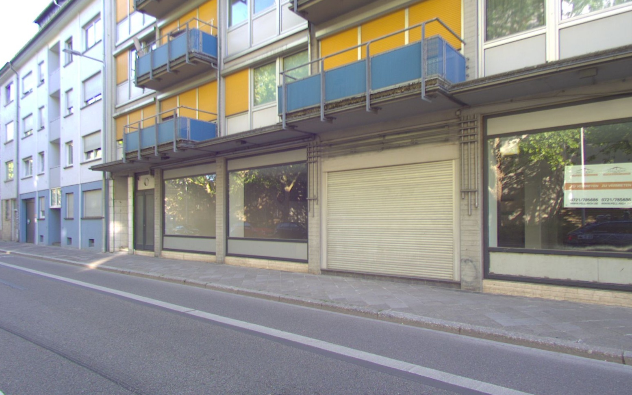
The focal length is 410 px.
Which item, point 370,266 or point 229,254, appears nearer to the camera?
point 370,266

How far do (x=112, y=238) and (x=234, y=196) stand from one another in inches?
329

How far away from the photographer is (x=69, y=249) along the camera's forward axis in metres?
21.4

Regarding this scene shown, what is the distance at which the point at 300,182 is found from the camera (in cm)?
2070

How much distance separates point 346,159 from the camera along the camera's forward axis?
10.1 meters

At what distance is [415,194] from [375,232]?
1.27m

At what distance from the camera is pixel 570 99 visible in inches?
284

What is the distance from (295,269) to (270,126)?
410 centimetres

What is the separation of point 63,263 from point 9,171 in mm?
21162

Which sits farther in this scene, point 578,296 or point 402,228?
point 402,228

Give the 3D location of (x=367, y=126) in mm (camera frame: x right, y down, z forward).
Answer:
(1192, -1609, 9597)

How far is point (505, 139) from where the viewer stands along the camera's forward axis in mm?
8104

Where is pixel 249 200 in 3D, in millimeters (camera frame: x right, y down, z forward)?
(-3135, 159, 19086)

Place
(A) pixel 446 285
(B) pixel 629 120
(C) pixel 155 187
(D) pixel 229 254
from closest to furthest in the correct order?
(B) pixel 629 120, (A) pixel 446 285, (D) pixel 229 254, (C) pixel 155 187

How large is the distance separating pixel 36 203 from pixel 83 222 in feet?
26.0

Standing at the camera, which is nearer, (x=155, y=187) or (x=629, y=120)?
(x=629, y=120)

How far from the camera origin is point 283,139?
11221 mm

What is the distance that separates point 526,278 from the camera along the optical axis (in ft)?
24.3

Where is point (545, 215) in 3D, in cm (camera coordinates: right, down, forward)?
(672, 53, 1215)

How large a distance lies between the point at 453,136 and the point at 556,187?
7738mm

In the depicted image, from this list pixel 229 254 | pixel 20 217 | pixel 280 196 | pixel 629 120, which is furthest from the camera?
pixel 20 217

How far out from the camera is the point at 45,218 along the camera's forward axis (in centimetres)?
2421

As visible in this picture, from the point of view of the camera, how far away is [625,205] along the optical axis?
6.67 metres
